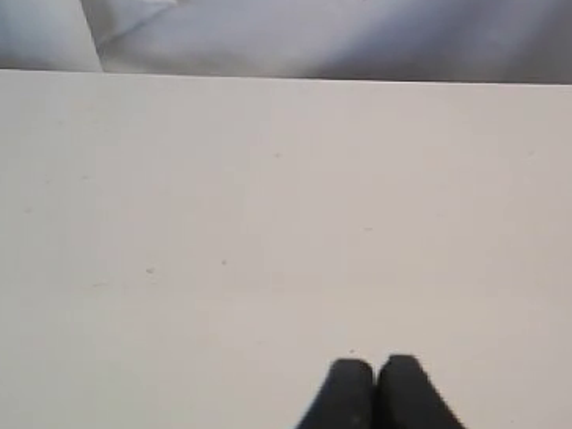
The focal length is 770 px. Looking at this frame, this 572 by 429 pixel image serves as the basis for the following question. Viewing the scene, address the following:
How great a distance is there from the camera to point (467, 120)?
609 mm

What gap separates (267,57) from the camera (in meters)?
0.86

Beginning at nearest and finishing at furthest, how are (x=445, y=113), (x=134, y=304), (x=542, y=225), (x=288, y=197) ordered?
(x=134, y=304)
(x=542, y=225)
(x=288, y=197)
(x=445, y=113)

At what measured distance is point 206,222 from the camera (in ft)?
1.66

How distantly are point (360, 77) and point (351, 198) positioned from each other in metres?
0.36

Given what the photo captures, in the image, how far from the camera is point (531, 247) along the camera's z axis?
455mm

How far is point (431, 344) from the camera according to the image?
38.9 cm

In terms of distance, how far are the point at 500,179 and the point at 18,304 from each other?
0.32 meters

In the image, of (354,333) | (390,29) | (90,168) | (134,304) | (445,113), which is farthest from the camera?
(390,29)

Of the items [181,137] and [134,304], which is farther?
[181,137]

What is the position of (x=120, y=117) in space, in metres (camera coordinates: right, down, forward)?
(-0.133, -0.078, 0.649)

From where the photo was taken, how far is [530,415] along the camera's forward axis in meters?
0.34

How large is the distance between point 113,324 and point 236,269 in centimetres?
7.5

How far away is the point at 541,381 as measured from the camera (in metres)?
0.36

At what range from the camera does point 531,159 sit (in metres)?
0.55

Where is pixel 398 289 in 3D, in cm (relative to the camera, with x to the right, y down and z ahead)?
(6.3, 4.2, 43.0)

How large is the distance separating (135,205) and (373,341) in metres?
0.21

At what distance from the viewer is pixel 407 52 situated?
0.82m

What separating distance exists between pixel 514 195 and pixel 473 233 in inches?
2.20

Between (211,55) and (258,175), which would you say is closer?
(258,175)

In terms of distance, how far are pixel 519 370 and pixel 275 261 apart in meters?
0.16

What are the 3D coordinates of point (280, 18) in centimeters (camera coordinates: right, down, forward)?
(-0.5, -20.8, 83.5)

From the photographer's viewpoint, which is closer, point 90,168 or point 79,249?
point 79,249
